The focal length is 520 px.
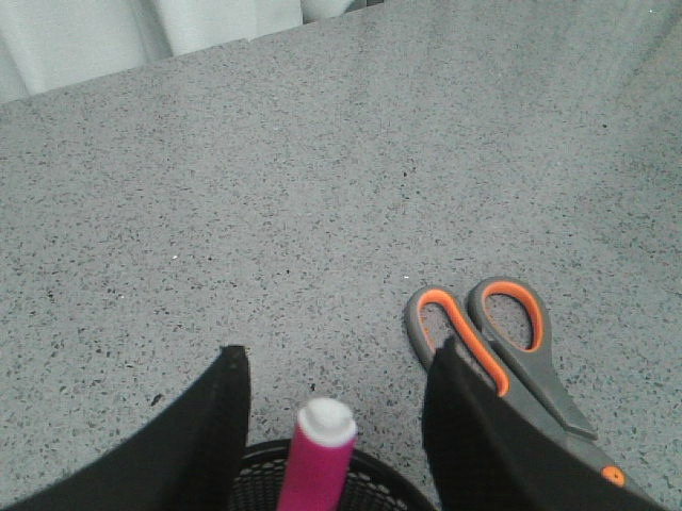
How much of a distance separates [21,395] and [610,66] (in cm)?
52.5

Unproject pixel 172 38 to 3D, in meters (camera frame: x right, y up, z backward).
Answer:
(-0.142, 0.164, -0.444)

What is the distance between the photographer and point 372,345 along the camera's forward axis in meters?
0.278

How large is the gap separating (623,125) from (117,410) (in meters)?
0.420

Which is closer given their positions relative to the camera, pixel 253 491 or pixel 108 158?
pixel 253 491

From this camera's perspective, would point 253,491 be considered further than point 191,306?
No

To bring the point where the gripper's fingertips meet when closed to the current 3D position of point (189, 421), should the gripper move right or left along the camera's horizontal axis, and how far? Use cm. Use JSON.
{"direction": "left", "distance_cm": 2.3}

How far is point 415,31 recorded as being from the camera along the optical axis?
1.685 ft

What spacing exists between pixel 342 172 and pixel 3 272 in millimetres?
210

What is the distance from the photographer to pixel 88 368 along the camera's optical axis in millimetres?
257

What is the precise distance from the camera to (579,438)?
0.246 m

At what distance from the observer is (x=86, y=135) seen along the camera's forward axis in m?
0.369

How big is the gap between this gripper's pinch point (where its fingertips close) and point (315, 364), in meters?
0.155

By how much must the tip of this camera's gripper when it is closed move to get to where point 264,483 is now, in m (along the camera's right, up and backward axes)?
(-0.021, -0.037, -0.033)

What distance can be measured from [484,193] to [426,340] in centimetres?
13.5

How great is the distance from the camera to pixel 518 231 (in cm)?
34.4

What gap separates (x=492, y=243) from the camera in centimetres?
33.5

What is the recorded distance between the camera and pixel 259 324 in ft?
0.921

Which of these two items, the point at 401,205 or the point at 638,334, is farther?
the point at 401,205

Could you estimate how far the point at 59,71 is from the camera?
39.8 centimetres

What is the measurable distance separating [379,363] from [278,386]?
0.053 m

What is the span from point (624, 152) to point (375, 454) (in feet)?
1.018

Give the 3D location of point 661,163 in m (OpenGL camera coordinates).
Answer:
(0.243, 0.054, -0.404)

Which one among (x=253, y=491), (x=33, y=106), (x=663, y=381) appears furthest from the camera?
(x=33, y=106)

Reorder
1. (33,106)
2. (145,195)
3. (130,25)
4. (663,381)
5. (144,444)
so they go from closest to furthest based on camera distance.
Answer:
(144,444) < (663,381) < (145,195) < (33,106) < (130,25)

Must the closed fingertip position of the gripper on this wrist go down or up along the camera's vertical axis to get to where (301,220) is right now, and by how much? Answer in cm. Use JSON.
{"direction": "up", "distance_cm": 4.2}

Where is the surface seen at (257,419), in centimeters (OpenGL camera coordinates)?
(-3.9, -8.7, -24.7)
